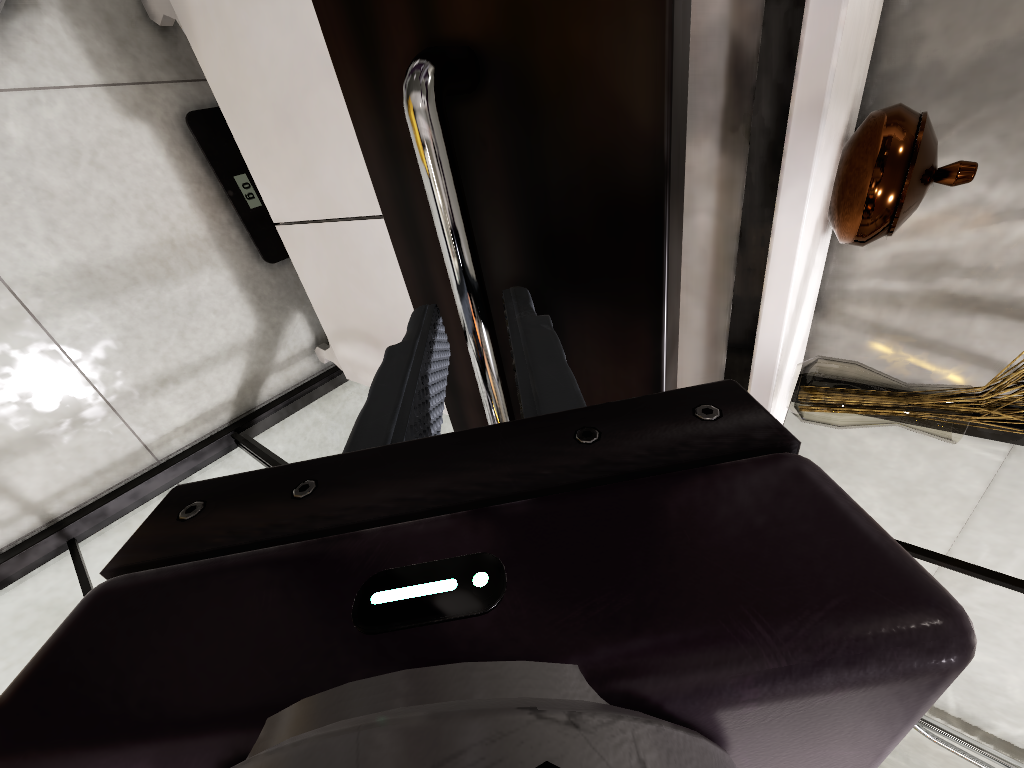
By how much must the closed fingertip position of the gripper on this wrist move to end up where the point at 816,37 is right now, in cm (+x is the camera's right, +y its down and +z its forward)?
(18.7, -16.6, 4.5)

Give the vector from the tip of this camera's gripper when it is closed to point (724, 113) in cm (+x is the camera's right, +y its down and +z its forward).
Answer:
(20.5, -21.1, 17.7)

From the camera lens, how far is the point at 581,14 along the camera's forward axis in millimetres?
126

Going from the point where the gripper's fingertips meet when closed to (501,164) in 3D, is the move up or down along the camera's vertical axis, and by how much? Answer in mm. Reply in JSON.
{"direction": "up", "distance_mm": 63}

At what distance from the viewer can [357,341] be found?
0.792 m

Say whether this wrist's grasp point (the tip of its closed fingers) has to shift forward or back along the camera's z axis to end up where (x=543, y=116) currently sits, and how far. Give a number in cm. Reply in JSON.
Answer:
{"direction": "back", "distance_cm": 3.4}

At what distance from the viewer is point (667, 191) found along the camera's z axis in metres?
0.137

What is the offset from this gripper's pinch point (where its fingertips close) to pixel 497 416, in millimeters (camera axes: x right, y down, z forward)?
(9, 45, 28)

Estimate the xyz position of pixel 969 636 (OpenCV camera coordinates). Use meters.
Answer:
(0.043, 0.024, 0.039)

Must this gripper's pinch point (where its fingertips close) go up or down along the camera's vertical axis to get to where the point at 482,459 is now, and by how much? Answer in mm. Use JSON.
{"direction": "down", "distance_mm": 41}

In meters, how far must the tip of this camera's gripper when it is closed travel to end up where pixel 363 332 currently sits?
0.634

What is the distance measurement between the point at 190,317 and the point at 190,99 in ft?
1.288

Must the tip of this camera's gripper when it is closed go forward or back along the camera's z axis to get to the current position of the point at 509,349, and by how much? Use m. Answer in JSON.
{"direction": "forward", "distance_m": 0.044}

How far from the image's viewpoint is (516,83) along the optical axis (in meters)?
0.148

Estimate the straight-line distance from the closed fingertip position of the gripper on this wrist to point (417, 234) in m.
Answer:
0.076

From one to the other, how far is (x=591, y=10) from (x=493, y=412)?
158 mm

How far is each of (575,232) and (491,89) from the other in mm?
62

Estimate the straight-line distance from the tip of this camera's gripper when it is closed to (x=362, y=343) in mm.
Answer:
661

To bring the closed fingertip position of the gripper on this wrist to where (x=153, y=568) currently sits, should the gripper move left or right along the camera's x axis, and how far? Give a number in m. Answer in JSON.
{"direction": "left", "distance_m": 0.040}

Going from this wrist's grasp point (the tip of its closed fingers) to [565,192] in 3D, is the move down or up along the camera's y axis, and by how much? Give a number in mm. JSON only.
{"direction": "up", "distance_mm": 47}
